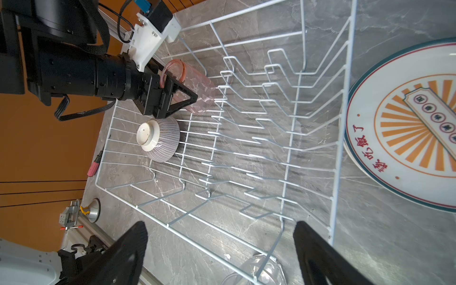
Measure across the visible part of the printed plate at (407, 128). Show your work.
True size ≈ 16.5 cm
Edges: (400, 52), (400, 196)
Size in pixels = 196 - 52 = 144 px
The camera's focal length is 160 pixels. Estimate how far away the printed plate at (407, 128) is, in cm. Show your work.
Distance = focal length * true size / size in pixels = 160 * 16.5 / 144 = 18.3 cm
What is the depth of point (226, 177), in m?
0.334
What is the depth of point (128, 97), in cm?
24.0
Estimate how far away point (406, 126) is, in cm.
19.5
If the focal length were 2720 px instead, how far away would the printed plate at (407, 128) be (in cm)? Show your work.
Distance = focal length * true size / size in pixels = 2720 * 16.5 / 144 = 311.7 cm
